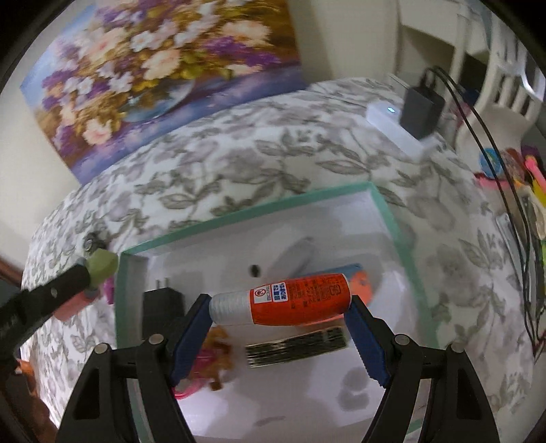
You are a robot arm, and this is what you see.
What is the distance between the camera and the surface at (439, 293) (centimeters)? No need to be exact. Approximately 16 cm.
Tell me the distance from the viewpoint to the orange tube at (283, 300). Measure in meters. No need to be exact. Somewhere near 0.11 m.
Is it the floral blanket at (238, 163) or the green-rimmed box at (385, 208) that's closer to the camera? The green-rimmed box, by the look of it.
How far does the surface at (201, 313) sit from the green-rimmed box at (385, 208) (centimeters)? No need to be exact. Just about 17 cm.
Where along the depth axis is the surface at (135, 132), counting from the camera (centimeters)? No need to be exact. The camera is 32 cm from the surface at (135, 132).
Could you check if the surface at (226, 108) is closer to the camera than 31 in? yes
